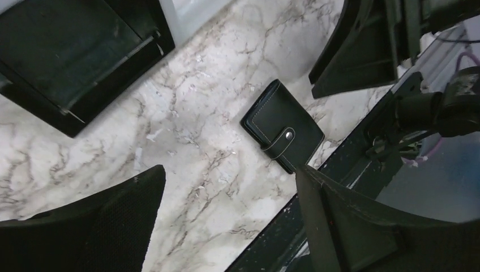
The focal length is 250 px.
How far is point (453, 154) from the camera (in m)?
0.541
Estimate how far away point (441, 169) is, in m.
0.515
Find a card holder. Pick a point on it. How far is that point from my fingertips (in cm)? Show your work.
Where the fingertips would meet: pixel (230, 169), depth: about 14.9 cm
Card holder: pixel (277, 122), depth: about 29.8 cm
Ahead = object depth - fingertip depth = 29.8 - 14.9 = 14.9 cm
Right of the fingertips: about 5.0 cm
Down from the fingertips: about -3.9 cm
Total distance = sqrt(ahead^2 + right^2 + down^2) = sqrt(14.9^2 + 5.0^2 + (-3.9)^2) = 16.2 cm
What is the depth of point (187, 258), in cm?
26.9
